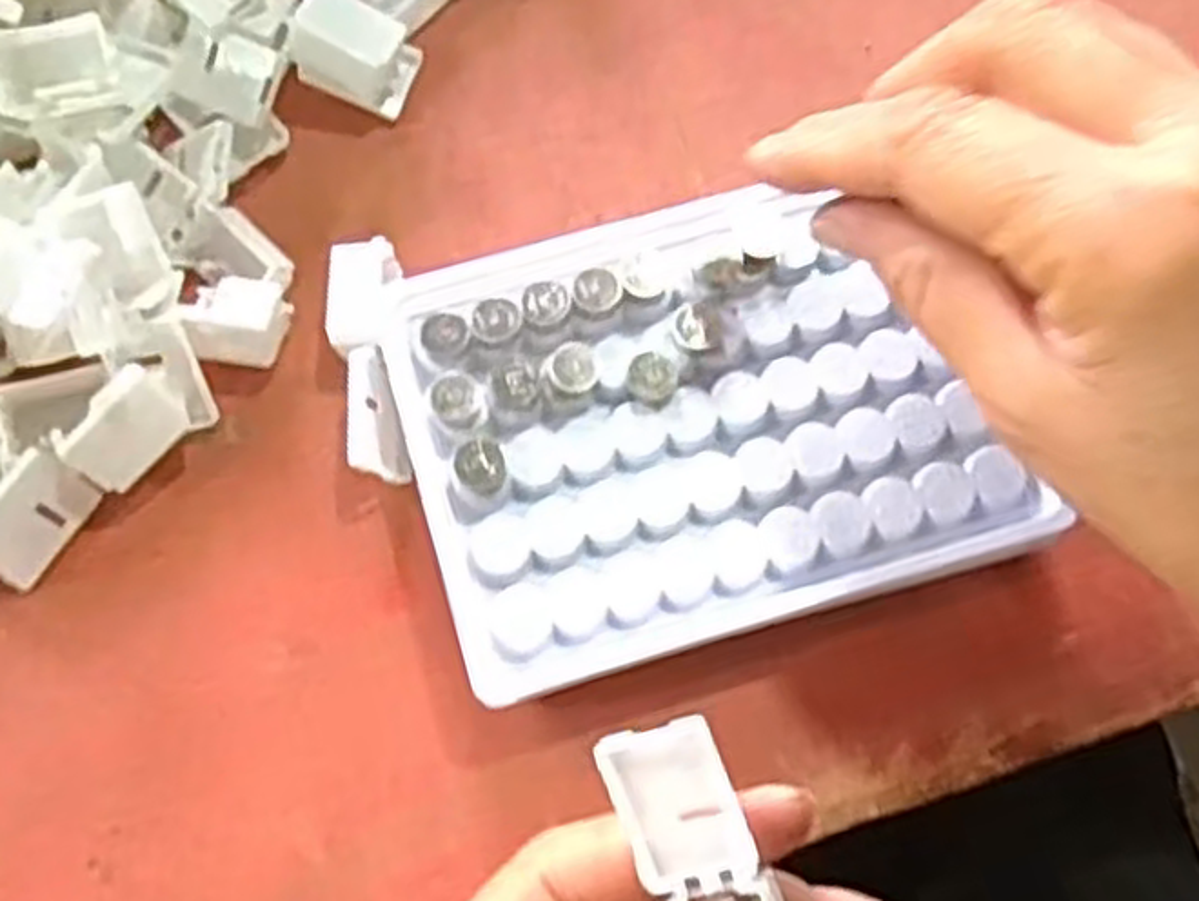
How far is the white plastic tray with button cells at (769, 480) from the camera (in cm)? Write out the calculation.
Opposite edges: (471, 689), (1072, 510)
True size ≈ 13.5 cm
Apparent size = sqrt((1072 - 471)^2 + (689 - 510)^2) = 627 px
Focal length ≈ 1190 px
Depth = focal length * true size / apparent size = 1190 * 13.5 / 627 = 25.6 cm
